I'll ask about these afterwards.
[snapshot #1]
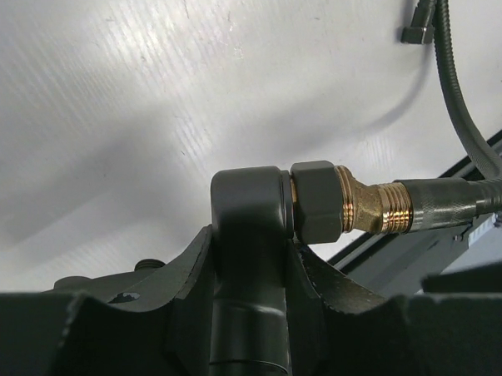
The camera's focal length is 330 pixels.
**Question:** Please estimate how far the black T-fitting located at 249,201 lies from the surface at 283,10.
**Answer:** roughly 16.7 cm

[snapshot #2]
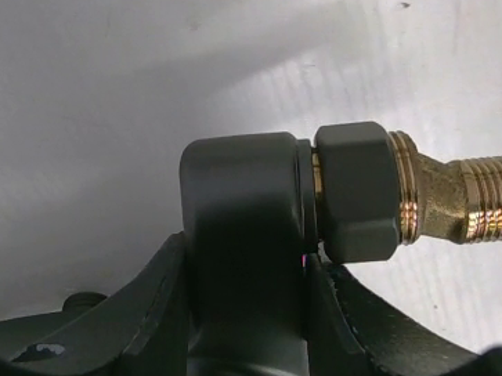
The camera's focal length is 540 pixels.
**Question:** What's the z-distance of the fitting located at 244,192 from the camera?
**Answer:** roughly 11.5 cm

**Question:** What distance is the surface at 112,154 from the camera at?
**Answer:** roughly 16.6 cm

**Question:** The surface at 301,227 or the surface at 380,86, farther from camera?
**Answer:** the surface at 380,86

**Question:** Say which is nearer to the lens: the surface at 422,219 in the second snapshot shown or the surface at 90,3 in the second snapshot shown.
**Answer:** the surface at 422,219 in the second snapshot shown

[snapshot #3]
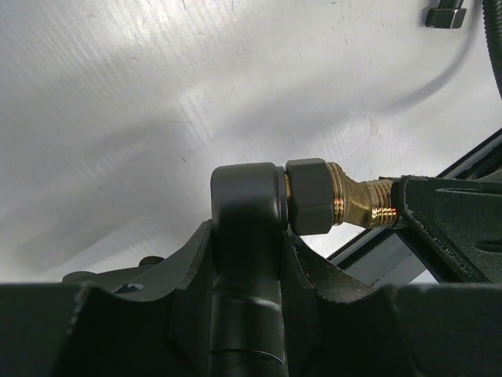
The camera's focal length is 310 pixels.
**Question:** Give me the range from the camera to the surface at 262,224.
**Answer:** roughly 11.8 cm

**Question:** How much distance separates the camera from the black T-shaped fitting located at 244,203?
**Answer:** roughly 11.7 cm

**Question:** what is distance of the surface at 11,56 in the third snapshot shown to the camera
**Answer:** roughly 13.8 cm

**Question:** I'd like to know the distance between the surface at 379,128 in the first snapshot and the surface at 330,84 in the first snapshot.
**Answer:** roughly 7.7 cm

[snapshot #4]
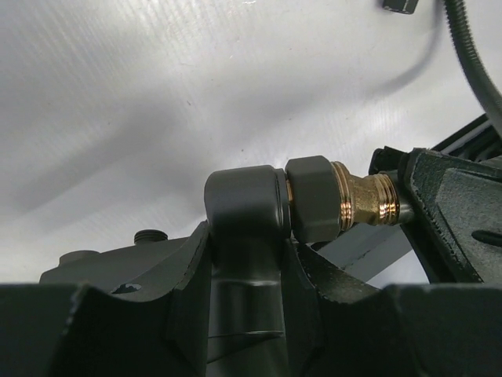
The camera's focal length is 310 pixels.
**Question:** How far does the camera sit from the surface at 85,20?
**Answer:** roughly 16.6 cm

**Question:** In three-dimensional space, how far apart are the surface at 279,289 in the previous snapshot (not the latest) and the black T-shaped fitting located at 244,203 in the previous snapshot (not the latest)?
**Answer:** roughly 4.1 cm

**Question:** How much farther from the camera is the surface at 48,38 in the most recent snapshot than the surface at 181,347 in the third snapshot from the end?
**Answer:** 4.6 cm

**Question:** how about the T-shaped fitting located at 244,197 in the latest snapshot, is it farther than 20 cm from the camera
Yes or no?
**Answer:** no

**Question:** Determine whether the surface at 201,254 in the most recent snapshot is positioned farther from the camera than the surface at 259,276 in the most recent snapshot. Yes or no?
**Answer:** no

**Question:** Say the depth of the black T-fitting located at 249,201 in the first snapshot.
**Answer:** roughly 12.1 cm

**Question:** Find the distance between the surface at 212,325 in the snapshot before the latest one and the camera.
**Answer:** roughly 11.8 cm

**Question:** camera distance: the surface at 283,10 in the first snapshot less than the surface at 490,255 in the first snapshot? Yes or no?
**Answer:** yes

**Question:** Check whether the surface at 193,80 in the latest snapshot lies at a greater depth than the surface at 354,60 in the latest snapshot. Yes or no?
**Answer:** no

